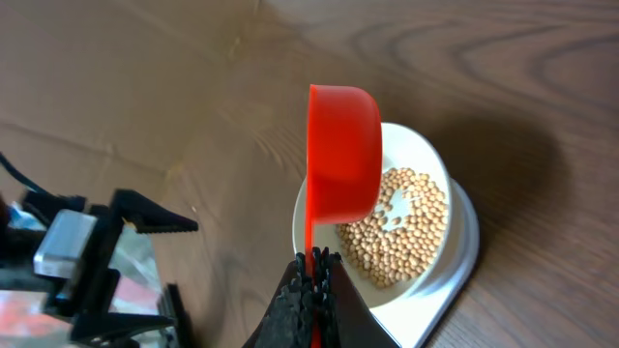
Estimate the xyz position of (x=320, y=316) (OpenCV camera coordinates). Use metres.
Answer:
(0.003, 0.032, 0.070)

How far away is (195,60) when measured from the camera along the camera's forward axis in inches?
35.24

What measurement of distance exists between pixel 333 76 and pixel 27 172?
2.753 feet

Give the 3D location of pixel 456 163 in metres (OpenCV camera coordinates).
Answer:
(0.159, -0.009, 0.333)

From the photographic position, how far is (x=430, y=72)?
15.42 inches

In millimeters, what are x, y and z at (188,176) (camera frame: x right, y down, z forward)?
(-335, 12, 888)

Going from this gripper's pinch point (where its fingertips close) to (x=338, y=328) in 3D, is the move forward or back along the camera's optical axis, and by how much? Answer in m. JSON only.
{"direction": "back", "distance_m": 0.035}

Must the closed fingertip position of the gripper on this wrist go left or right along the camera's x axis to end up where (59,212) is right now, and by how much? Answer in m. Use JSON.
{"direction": "left", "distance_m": 0.200}

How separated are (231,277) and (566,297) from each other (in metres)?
0.483

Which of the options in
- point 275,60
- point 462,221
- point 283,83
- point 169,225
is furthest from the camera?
point 275,60

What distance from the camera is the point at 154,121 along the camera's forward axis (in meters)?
0.909

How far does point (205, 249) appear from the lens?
676mm

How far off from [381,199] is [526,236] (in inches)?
5.15

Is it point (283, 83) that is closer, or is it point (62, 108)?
point (283, 83)

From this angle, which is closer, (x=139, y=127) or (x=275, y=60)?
(x=275, y=60)

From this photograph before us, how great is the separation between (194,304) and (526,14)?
0.707m

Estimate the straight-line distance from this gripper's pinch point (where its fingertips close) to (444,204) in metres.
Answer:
0.225

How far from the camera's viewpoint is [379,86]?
0.449 metres

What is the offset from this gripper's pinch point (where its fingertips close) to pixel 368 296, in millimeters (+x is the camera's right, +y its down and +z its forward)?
(57, 81, 196)

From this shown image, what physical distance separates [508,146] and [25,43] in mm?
980

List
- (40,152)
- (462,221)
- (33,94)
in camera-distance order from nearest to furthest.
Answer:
(462,221), (33,94), (40,152)

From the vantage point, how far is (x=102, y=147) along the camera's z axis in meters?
0.871

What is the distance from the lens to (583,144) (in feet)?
0.848

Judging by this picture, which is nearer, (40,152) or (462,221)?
(462,221)

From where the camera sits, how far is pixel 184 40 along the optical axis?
2.827 feet

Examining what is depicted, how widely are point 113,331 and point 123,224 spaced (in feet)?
0.328

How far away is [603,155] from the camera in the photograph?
248mm
